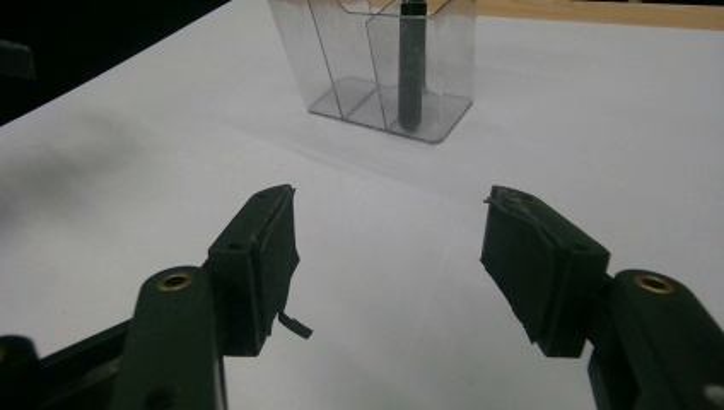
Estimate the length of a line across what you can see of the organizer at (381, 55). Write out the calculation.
Real span ≈ 13.0 cm
Opposite edges: (294, 71), (472, 71)
Apparent span = 472 - 294 = 178 px
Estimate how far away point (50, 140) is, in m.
0.37
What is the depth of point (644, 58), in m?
0.27
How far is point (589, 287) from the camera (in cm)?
7.2
